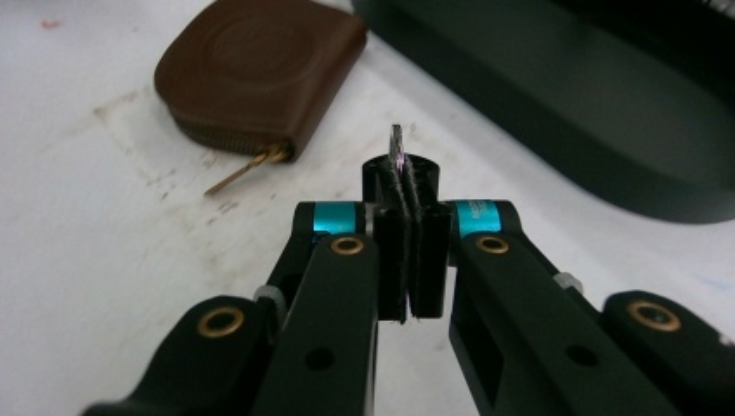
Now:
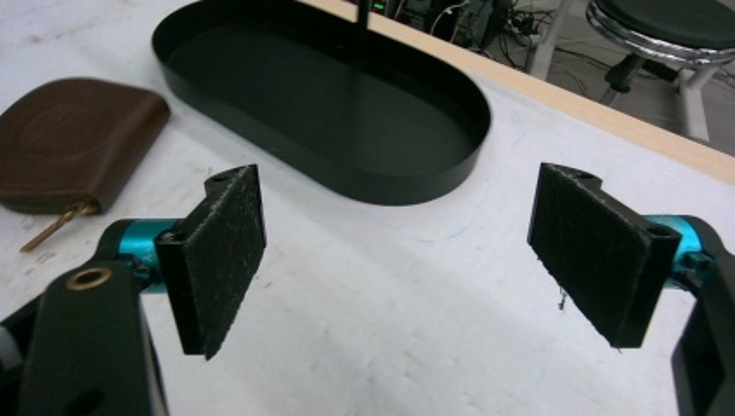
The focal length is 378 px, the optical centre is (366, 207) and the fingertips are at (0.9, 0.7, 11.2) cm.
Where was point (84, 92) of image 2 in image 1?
[278, 5]
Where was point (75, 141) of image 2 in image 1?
[271, 66]
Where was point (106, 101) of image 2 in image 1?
[303, 20]
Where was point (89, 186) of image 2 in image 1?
[288, 126]
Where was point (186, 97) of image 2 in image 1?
[378, 29]
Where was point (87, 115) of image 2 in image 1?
[283, 34]
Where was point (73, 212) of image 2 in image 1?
[265, 156]
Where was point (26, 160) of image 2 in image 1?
[219, 81]
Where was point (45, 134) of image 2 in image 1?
[239, 52]
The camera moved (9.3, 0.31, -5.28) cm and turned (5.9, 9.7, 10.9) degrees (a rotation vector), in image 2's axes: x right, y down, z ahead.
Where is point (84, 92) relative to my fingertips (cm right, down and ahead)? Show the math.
In image 1: (278, 5)
Lens distortion: small
With the camera's turn undone = (278, 5) rotated by (-5.9, -9.7, -10.9) degrees = (179, 68)
Shift in x = 179 - 84 = 95 px
Pixels from centre = 179 - 366 = -187 px
Depth = (focal length · move right - pixels from centre · move ahead) / shift = (378 · 9.3 - (-187) · (-5.28)) / 95 = (3515.4 - 987.36) / 95 = 2528.04 / 95 = 26.6 cm
Right of the camera ≈ -20.1 cm
Down from the camera ≈ -8.2 cm
From the fingertips = (right, down, depth) - fingertips = (-20.1, -8.2, 26.6) - (0.9, 0.7, 11.2) = (-21.0, -8.9, 15.4) cm
If I closed now, would that point be between the fingertips? no
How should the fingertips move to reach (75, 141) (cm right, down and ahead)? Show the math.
In image 1: (271, 66)
Lens distortion: small
With the camera's turn undone = (271, 66) rotated by (-5.9, -9.7, -10.9) degrees = (181, 128)
Shift in x = 181 - 75 = 106 px
Pixels from centre = 181 - 366 = -185 px
Depth = (focal length · move right - pixels from centre · move ahead) / shift = (378 · 9.3 - (-185) · (-5.28)) / 106 = (3515.4 - 976.8) / 106 = 2538.6 / 106 = 23.9 cm
Right of the camera ≈ -18.6 cm
Down from the camera ≈ -4.2 cm
From the fingertips = (right, down, depth) - fingertips = (-18.6, -4.2, 23.9) - (0.9, 0.7, 11.2) = (-19.5, -4.9, 12.7) cm
If I closed now, would that point be between the fingertips? no
